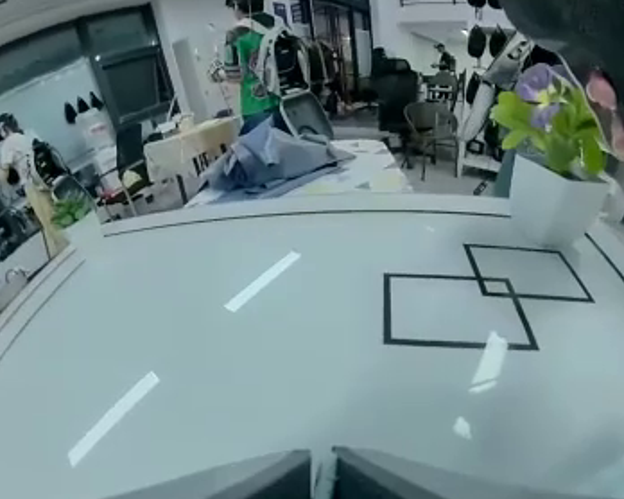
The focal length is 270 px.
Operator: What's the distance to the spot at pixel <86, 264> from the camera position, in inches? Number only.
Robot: 12.6
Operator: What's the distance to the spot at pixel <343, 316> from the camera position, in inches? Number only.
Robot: 6.9
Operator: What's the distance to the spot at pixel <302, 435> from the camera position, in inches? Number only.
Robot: 4.4
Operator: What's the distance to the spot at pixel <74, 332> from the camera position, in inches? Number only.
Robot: 8.1
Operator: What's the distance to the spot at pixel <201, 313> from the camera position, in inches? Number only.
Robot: 7.9
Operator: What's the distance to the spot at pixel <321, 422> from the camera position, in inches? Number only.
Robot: 4.6
